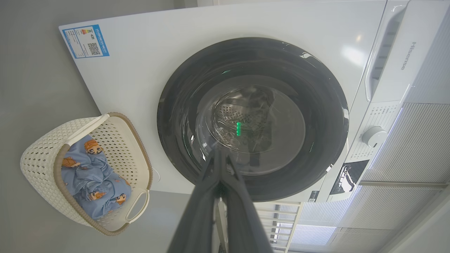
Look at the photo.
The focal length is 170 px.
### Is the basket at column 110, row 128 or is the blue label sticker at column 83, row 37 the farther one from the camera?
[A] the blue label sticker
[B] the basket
B

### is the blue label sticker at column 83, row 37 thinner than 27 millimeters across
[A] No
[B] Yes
A

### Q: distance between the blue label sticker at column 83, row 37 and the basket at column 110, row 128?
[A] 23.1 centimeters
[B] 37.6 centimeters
A

